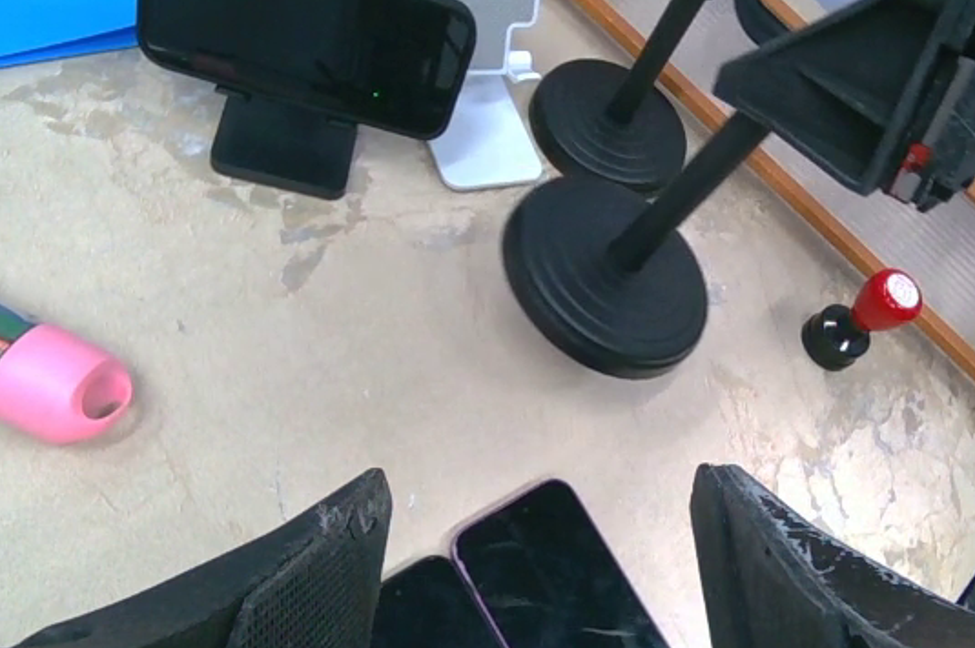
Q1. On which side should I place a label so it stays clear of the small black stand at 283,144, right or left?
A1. Right.

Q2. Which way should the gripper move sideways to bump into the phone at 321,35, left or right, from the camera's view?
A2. Left.

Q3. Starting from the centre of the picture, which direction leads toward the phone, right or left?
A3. Left.

